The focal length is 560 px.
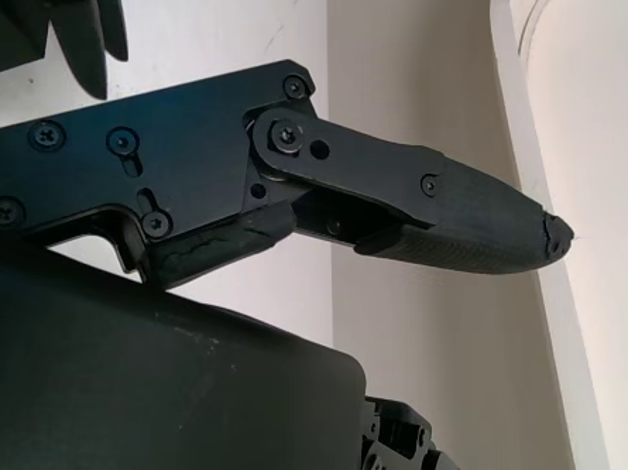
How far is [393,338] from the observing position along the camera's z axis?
0.672 meters

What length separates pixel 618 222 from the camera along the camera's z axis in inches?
27.05

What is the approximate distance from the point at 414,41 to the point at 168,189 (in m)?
0.824

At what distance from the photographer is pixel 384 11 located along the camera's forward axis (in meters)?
0.858

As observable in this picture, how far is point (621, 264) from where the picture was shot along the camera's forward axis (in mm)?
670

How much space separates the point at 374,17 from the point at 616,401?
0.630m

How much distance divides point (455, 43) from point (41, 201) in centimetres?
82.9

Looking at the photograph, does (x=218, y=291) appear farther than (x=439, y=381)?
No

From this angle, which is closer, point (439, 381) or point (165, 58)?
point (165, 58)

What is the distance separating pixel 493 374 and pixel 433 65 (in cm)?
44.8

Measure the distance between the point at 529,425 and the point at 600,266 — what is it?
22.3 cm

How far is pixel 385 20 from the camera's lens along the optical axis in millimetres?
852

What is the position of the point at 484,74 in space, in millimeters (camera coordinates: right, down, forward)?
(244, -230, 783)

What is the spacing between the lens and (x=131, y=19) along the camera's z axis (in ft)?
1.176

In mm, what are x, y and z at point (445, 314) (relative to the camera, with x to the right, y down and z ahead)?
(156, 93, 660)

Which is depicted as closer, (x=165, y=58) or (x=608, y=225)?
(x=165, y=58)

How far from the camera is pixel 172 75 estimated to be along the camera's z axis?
402 millimetres

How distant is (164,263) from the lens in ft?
0.262

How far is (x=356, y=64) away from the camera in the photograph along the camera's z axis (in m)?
0.843

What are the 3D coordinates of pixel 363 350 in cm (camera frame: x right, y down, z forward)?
(6.0, 14.0, 67.8)

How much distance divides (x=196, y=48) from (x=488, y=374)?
1.511 ft
